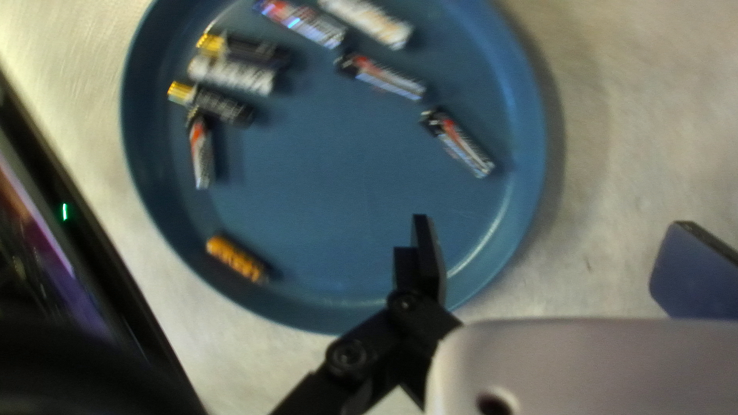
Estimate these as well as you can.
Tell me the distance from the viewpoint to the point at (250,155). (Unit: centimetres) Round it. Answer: 27 centimetres
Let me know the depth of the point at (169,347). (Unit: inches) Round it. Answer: 14 inches
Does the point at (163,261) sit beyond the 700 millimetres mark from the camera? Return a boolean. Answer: false
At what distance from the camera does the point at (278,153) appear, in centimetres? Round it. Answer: 26 centimetres
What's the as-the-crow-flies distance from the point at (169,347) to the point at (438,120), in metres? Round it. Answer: 0.30 metres
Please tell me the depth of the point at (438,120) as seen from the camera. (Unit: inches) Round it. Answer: 9 inches
